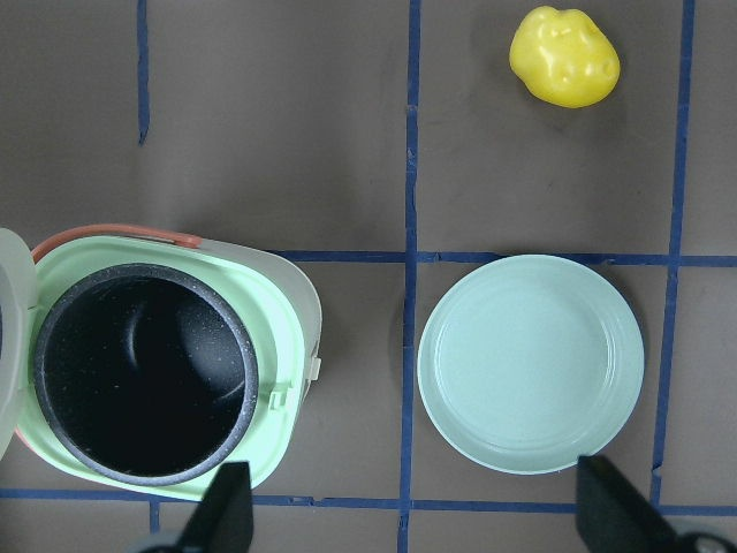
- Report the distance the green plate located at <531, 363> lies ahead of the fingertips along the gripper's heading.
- 0.324 meters
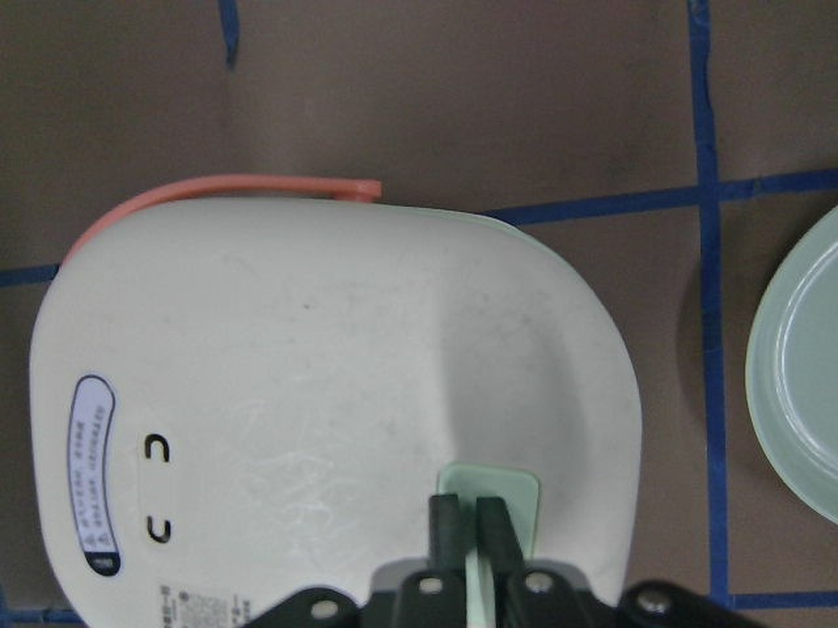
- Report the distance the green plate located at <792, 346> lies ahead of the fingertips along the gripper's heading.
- 0.151 meters
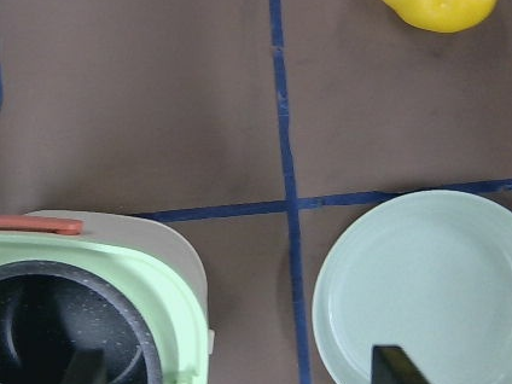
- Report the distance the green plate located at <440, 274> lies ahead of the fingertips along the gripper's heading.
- 0.304 meters
